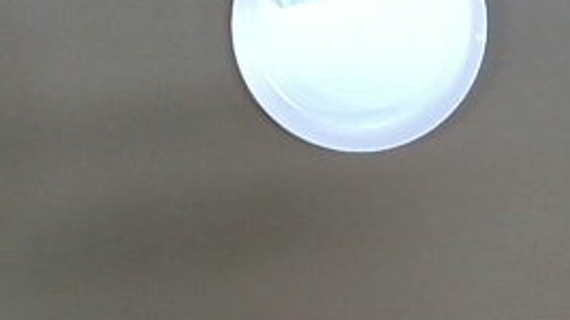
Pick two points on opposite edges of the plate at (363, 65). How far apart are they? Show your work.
Physical size ≈ 18.5 cm
Edge pixels: (231, 24), (485, 24)
Size in the image = 485 − 231 = 254 px
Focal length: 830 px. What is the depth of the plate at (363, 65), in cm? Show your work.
Distance = focal length × physical size ÷ size in the image = 830 × 18.5 ÷ 254 = 60.5 cm
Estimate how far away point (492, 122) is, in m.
0.618
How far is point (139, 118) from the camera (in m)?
0.628
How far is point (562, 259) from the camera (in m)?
0.624
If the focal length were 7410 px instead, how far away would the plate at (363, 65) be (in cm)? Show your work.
Distance = focal length × physical size ÷ size in the image = 7410 × 18.5 ÷ 254 = 539.7 cm
